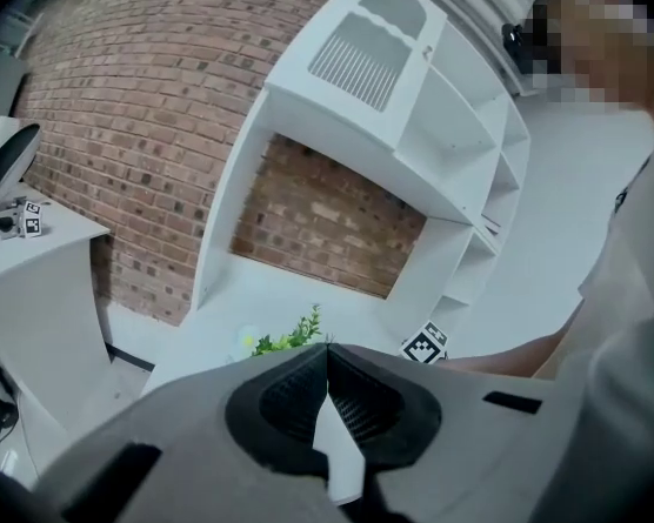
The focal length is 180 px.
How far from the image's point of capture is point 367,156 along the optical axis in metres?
0.42

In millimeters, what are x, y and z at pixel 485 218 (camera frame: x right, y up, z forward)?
(615, 165, 546)

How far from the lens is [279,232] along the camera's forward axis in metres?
0.65

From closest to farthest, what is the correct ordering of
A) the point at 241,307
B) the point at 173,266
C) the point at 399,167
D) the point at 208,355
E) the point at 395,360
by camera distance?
the point at 395,360 → the point at 208,355 → the point at 399,167 → the point at 241,307 → the point at 173,266

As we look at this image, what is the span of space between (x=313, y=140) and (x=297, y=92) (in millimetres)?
201

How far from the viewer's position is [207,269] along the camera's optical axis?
0.37 metres

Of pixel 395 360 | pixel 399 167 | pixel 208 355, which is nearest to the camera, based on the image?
pixel 395 360

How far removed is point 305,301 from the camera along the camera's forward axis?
2.168 feet

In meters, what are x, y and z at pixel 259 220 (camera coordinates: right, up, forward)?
(-0.247, 0.150, 0.616)

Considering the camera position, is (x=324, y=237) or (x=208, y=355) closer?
(x=208, y=355)

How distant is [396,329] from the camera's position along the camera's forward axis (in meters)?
0.68

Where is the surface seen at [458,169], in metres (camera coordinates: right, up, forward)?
(0.525, 0.363, 0.567)

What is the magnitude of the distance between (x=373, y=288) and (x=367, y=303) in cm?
10.6

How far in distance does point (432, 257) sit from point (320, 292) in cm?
45.7

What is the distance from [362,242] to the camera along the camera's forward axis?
0.75m

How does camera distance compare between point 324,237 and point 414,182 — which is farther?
point 324,237

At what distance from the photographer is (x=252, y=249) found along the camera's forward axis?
0.65 metres

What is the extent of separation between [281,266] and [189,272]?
0.38m

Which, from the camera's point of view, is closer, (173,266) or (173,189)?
(173,189)

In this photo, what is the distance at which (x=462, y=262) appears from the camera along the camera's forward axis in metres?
0.73

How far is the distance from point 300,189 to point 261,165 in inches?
6.44

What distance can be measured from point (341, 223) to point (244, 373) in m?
0.67

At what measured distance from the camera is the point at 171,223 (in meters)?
0.53
